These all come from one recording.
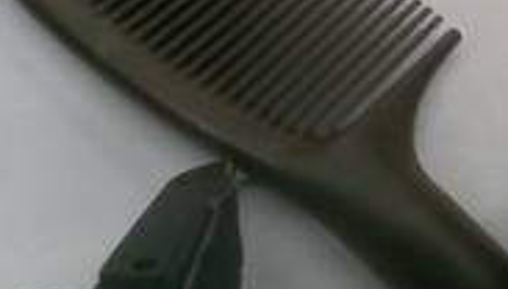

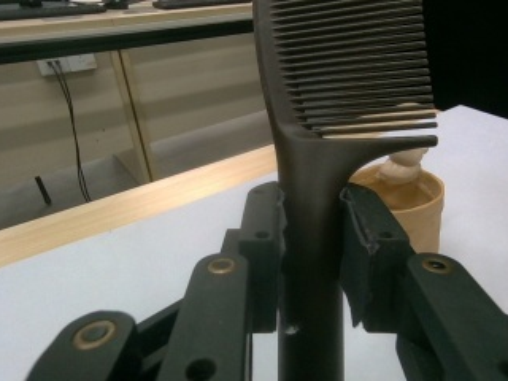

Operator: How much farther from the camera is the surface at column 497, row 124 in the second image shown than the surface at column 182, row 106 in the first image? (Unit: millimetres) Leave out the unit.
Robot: 410
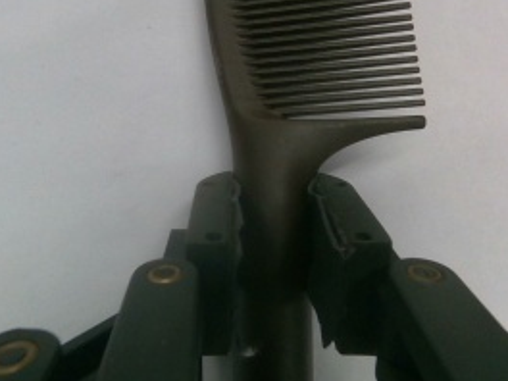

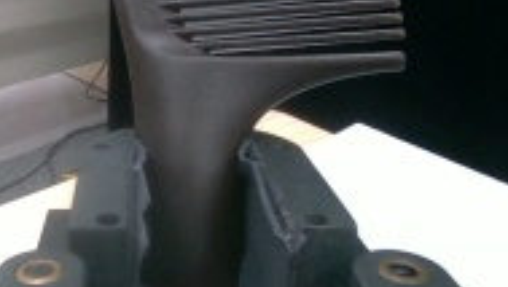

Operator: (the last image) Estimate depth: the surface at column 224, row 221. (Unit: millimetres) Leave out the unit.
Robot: 92
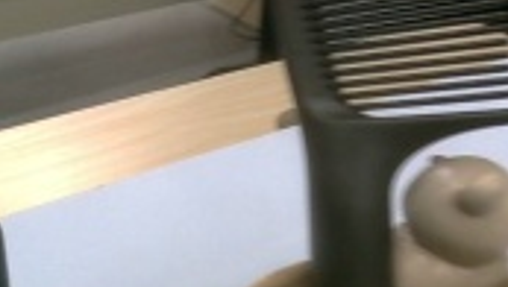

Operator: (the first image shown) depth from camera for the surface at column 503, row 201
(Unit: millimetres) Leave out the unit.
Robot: 116
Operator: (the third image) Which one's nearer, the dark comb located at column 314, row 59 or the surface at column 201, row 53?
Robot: dark comb located at column 314, row 59
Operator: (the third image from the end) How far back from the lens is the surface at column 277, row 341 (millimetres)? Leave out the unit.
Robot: 86
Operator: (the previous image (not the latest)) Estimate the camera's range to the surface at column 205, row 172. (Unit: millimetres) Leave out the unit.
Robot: 90
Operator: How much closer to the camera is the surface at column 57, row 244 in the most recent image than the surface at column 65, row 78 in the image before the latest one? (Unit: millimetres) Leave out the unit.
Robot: 1999
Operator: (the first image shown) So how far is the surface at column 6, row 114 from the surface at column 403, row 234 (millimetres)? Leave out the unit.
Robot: 74
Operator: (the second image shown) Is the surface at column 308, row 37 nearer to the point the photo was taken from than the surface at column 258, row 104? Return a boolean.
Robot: True
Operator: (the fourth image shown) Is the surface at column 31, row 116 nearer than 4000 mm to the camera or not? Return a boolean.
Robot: True
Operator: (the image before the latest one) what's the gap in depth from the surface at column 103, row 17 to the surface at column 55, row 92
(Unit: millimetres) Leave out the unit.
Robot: 444
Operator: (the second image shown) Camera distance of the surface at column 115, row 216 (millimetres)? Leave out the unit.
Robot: 407
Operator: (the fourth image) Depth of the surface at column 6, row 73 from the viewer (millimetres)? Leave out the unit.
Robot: 1500
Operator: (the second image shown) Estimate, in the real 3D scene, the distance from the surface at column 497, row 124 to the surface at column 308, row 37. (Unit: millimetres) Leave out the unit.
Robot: 575
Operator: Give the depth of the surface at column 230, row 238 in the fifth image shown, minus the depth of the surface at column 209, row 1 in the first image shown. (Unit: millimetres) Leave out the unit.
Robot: 146
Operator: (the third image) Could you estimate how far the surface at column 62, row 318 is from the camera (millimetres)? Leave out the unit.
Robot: 105
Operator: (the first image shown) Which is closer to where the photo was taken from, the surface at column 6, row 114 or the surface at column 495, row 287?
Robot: surface at column 495, row 287
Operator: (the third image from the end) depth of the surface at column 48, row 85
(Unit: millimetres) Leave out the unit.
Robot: 109
